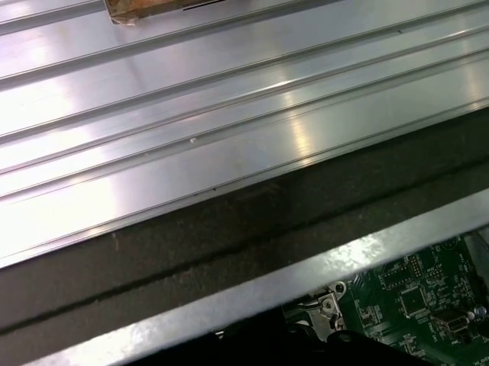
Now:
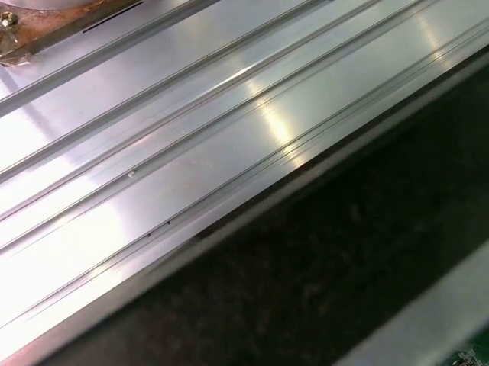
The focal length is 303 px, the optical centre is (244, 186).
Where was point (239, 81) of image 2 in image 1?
[302, 84]
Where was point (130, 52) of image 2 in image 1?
[218, 36]
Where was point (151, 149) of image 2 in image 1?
[216, 121]
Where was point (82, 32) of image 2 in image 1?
[182, 9]
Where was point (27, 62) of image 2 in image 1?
[133, 24]
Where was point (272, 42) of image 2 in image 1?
[337, 58]
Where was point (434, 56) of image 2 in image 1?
[471, 107]
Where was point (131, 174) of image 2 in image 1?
[192, 139]
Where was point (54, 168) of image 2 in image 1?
[133, 116]
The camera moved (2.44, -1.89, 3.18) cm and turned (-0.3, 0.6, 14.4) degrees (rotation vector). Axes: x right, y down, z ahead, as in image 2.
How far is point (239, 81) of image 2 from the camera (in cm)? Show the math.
Match in image 1: (302, 84)
Lens distortion: small
Without the rotation = (302, 84) rotated by (0.3, -0.6, -14.4) degrees = (271, 72)
Parallax in x = 271 - 239 = 32 px
Pixels from centre = 271 - 244 = 27 px
Depth = (focal length × move right - pixels from centre × move ahead) / parallax = (303 × 2.44 - 27 × 3.18) / 32 = (739.32 - 85.86) / 32 = 653.46 / 32 = 20.4 cm
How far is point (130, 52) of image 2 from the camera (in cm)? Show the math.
Match in image 1: (218, 36)
Lens distortion: small
Without the rotation = (218, 36) rotated by (0.3, -0.6, -14.4) degrees = (178, 45)
Parallax in x = 178 - 130 = 48 px
Pixels from centre = 178 - 244 = -66 px
Depth = (focal length × move right - pixels from centre × move ahead) / parallax = (303 × 2.44 - (-66) × 3.18) / 48 = (739.32 - (-209.88)) / 48 = 949.2 / 48 = 19.8 cm
